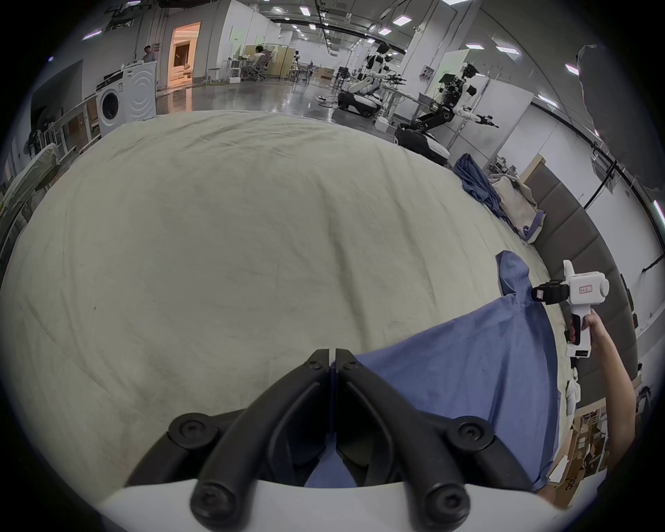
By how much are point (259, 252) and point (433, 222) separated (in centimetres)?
32.7

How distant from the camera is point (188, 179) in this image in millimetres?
237

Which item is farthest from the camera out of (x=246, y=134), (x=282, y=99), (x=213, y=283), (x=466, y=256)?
(x=282, y=99)

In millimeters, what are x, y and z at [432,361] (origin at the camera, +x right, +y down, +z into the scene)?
(106, 101, 176)

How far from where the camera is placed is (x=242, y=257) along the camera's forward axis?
0.637 ft

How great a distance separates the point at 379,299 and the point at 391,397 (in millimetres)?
154

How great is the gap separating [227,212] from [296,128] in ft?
1.285

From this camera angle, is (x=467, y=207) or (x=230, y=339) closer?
(x=230, y=339)

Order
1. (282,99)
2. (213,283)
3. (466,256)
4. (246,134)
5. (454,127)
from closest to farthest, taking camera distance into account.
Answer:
(213,283) → (466,256) → (246,134) → (454,127) → (282,99)

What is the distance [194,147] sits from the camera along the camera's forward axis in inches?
11.56

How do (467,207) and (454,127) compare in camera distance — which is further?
(454,127)

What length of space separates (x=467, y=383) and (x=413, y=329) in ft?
0.340

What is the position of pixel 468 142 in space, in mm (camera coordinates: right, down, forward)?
(2015, -1845, 2063)

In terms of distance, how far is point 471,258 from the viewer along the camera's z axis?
330 mm

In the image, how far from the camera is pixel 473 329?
0.214m

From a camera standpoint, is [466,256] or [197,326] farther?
[466,256]

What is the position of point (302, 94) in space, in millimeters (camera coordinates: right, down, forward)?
(-664, -3814, 3207)

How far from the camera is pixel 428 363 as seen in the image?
6.84 inches

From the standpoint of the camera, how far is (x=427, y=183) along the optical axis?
0.472m

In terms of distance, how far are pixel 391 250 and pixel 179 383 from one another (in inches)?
11.26

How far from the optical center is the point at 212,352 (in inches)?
5.30

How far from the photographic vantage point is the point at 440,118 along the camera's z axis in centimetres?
164.0

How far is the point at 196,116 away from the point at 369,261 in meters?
0.681
